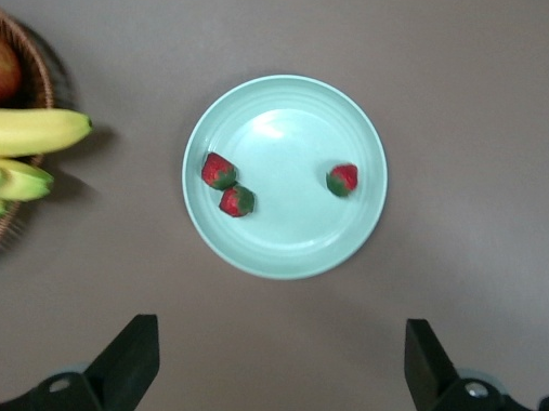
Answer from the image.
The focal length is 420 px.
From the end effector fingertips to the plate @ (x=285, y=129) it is 283 mm.
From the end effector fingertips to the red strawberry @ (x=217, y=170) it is 261 mm.
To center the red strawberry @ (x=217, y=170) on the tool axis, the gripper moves 78 mm to the left and 53 mm up.
